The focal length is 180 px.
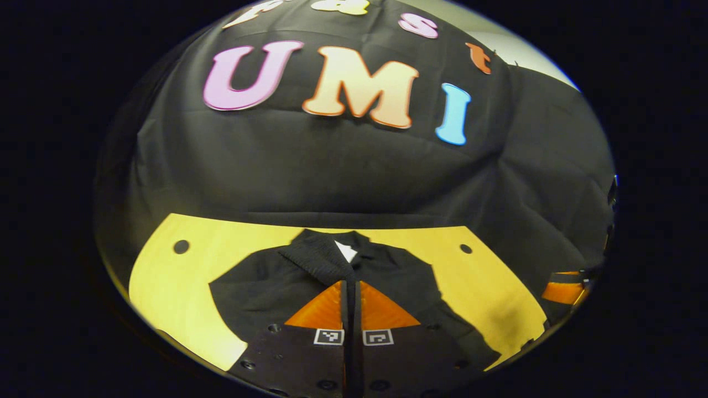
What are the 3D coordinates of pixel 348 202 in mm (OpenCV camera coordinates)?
(-19, 7, 596)

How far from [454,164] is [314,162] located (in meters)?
0.535

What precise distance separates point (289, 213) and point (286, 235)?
16.7 centimetres

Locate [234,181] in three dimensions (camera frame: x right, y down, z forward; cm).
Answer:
(-37.1, -6.8, 45.2)

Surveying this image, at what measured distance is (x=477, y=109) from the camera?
1.652 feet

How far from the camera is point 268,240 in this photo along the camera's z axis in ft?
1.201

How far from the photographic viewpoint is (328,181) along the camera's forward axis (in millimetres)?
539

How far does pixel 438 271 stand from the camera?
14.02 inches

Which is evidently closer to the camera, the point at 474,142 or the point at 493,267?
the point at 493,267

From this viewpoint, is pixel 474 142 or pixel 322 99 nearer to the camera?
pixel 322 99

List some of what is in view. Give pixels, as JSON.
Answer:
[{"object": "bare worktop", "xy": [166, 276]}, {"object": "white collar label", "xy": [347, 251]}]

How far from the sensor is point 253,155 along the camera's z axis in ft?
1.428

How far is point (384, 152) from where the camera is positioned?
53.3cm

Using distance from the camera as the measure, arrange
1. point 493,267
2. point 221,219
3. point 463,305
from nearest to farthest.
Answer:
point 463,305 → point 493,267 → point 221,219

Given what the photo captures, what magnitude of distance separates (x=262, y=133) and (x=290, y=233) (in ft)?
1.069

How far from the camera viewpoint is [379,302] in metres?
0.098

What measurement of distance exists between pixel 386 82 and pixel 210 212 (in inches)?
30.41

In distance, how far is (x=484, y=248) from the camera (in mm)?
468
